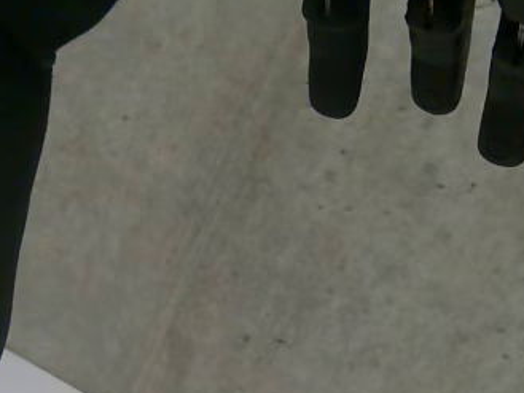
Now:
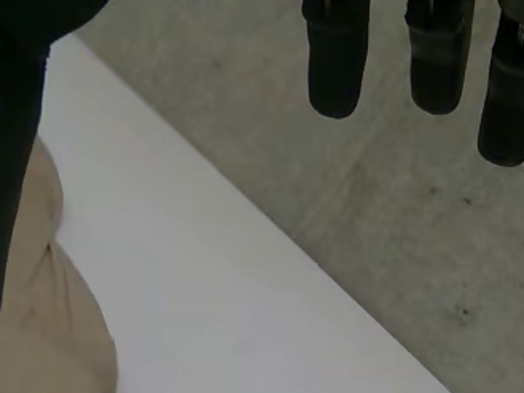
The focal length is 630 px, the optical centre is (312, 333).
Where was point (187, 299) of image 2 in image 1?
out of view
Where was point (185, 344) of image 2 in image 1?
out of view
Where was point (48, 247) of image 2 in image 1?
out of view
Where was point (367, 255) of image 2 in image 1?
out of view
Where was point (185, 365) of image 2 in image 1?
out of view
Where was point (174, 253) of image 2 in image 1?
out of view
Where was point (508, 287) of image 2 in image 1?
out of view
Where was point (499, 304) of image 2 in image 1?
out of view
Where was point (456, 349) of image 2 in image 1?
out of view
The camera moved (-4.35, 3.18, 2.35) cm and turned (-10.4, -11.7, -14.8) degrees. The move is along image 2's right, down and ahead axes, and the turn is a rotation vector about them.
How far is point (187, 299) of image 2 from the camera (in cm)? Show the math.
Same point in image 1: out of view, so can't triangulate
Depth ≈ 50.9 cm
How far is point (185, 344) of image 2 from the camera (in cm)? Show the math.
Same point in image 1: out of view, so can't triangulate
Depth ≈ 46.1 cm
